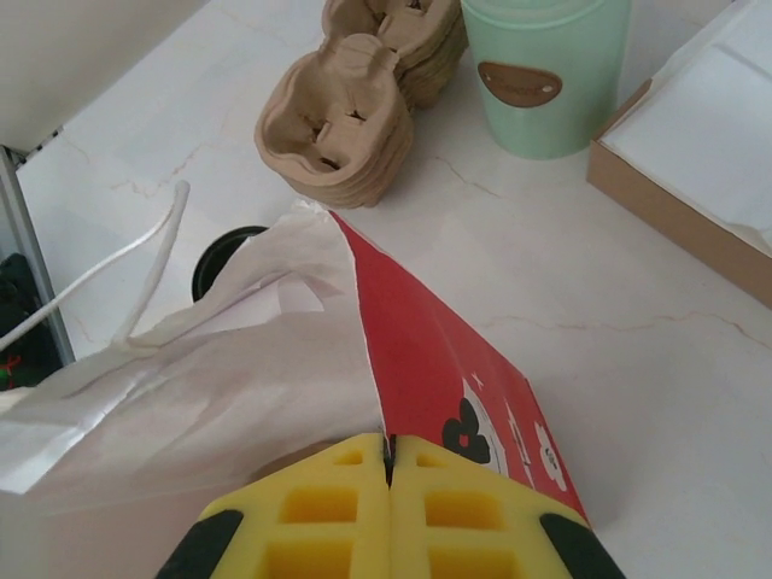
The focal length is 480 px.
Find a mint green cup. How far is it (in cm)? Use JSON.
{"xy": [545, 72], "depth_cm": 29.4}
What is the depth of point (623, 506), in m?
0.297
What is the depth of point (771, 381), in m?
0.291
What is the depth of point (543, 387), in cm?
33.3
